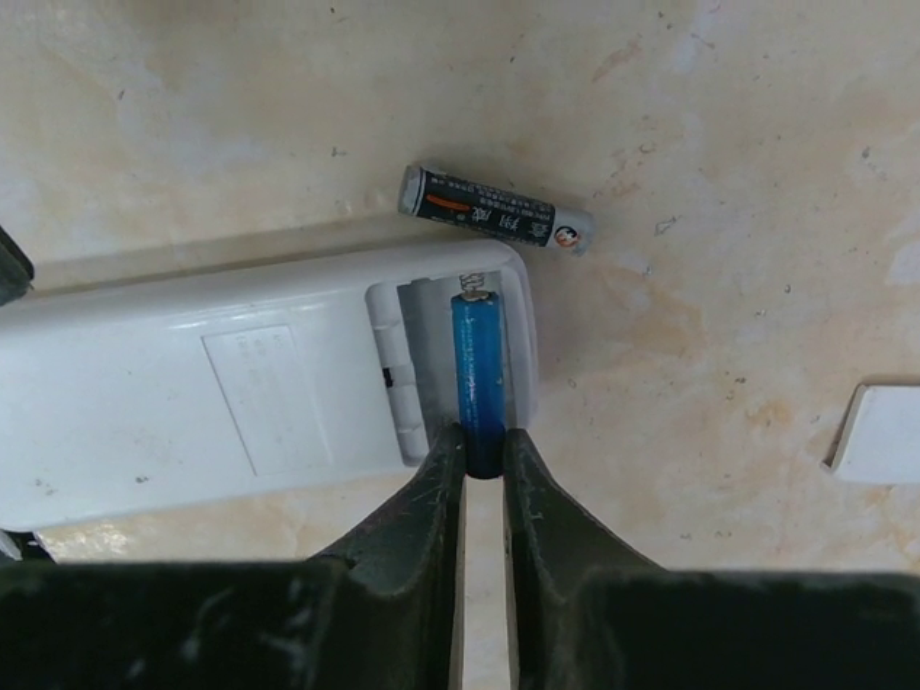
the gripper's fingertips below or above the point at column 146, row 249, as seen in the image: below
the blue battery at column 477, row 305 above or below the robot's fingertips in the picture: above
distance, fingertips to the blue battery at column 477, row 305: 3.7 centimeters
